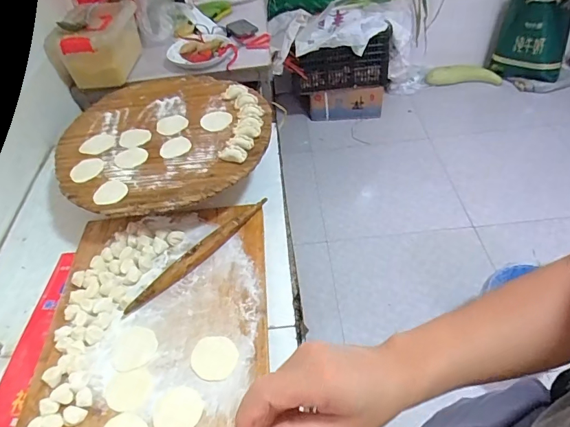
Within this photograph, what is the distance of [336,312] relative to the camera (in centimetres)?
150.8

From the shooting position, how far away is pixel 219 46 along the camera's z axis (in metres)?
1.301

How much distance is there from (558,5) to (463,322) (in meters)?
2.177

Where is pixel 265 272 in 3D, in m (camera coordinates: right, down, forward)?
(-0.035, 0.108, 0.764)

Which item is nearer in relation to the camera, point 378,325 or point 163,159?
point 163,159

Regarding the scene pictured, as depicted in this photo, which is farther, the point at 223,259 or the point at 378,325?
the point at 378,325

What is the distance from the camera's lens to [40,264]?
2.773 feet

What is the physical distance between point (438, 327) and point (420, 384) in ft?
0.198

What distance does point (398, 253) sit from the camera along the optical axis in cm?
165.5

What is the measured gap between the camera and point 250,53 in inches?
53.27

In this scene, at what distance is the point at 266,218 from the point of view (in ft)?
2.816

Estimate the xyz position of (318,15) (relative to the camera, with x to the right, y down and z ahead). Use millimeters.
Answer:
(175, -1052, 2202)

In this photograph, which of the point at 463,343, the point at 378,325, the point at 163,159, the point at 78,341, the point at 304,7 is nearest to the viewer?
the point at 463,343

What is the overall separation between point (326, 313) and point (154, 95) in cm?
93.1

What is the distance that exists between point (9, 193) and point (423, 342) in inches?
39.79

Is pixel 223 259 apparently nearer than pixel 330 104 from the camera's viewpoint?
Yes

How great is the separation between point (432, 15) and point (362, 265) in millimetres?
1352

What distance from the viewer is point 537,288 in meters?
0.348

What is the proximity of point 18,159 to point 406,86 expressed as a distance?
6.672 ft

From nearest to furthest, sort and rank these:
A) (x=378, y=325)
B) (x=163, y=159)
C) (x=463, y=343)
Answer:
(x=463, y=343)
(x=163, y=159)
(x=378, y=325)

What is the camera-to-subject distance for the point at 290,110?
8.133 ft

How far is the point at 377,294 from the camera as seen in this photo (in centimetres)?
154.3

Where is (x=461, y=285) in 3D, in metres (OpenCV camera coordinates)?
(0.640, 0.264, 1.510)
